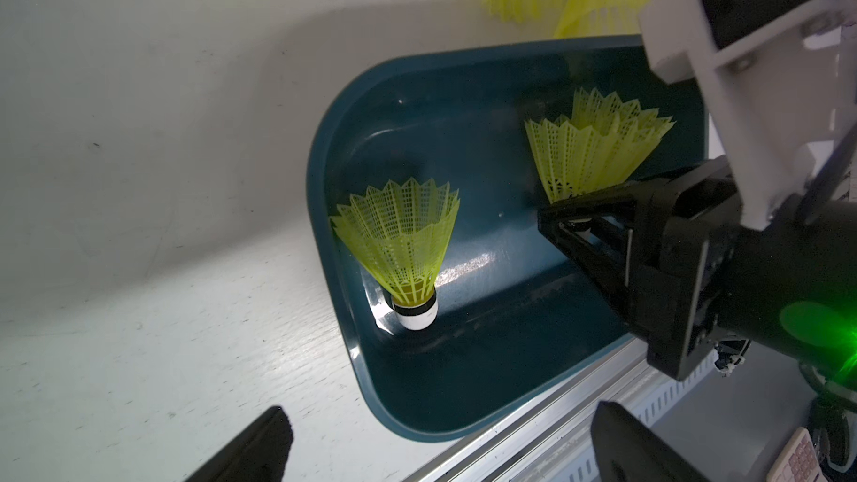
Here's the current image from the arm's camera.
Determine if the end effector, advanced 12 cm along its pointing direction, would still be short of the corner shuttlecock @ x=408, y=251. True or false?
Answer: false
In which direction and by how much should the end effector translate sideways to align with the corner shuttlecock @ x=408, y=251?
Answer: With respect to the gripper tips, the lateral displacement of the corner shuttlecock @ x=408, y=251 is 0.017 m left.
